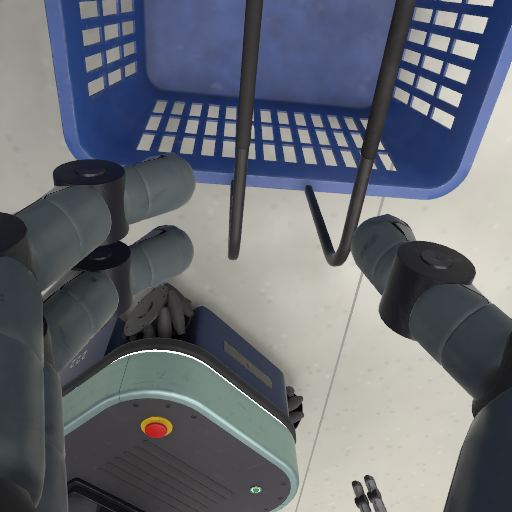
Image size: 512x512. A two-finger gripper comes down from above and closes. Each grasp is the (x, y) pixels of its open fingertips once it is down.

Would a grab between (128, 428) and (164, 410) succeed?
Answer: No

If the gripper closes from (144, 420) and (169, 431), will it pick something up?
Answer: Yes

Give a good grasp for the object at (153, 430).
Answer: [[134, 415], [176, 436]]

